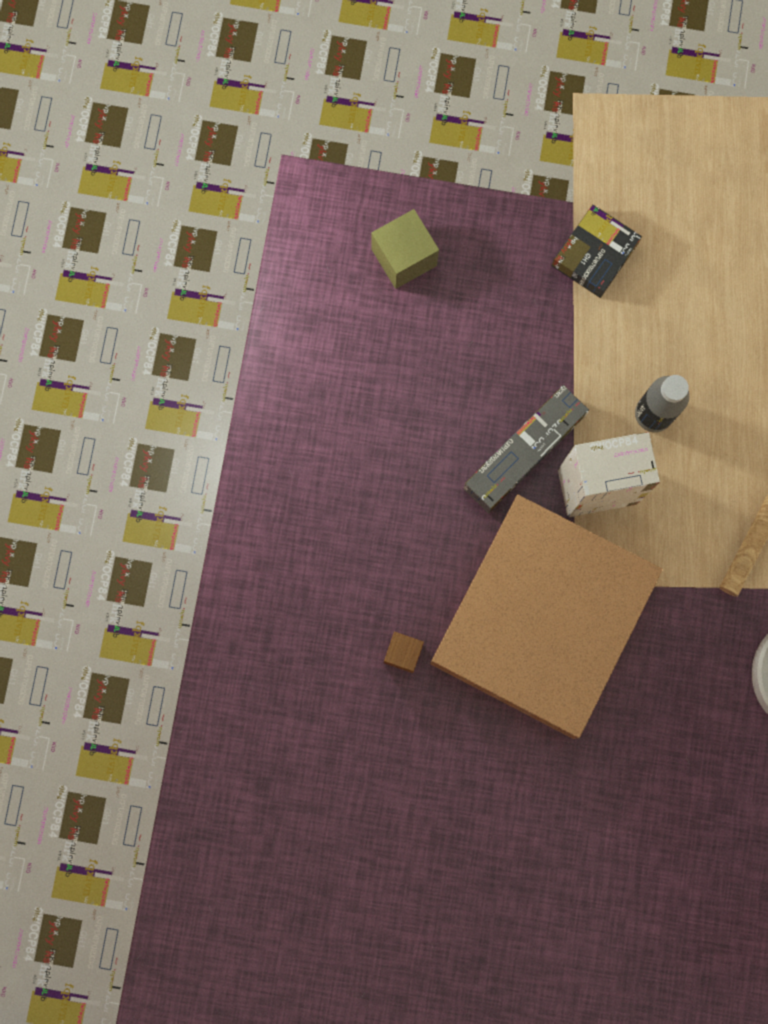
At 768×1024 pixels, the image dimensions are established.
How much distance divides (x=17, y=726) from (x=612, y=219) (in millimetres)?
1342

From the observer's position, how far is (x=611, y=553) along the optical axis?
180.7 centimetres

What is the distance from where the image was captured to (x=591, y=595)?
5.902 ft

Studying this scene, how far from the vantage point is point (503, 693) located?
1.779m

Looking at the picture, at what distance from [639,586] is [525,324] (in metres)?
0.369

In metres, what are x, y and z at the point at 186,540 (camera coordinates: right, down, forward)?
(-0.343, 0.050, 2.612)

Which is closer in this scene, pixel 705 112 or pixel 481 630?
pixel 481 630

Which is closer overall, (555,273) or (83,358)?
(555,273)

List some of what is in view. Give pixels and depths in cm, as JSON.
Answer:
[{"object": "bottle", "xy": [662, 403], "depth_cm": 178.4}]

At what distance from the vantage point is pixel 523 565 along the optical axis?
71.02 inches

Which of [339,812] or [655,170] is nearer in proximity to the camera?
[339,812]

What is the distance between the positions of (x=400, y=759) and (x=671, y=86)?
151.5 cm

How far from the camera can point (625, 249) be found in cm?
189.9

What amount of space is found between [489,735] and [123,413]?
3.614 feet

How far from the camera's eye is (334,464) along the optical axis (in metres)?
1.881

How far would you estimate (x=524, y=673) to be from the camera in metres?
1.783

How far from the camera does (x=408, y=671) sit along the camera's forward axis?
183.3cm

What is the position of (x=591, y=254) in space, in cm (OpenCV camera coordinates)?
(26.2, -32.5, 189.7)
